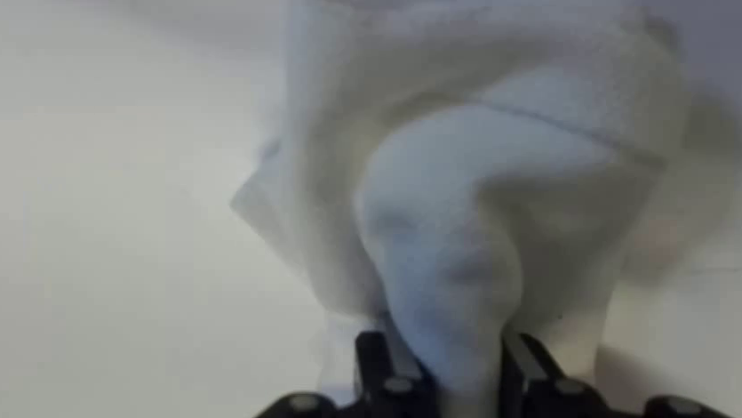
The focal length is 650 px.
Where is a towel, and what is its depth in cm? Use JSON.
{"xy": [450, 184], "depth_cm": 14.2}
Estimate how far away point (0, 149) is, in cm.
19.1
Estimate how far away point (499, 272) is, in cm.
14.3
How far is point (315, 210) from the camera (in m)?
0.164
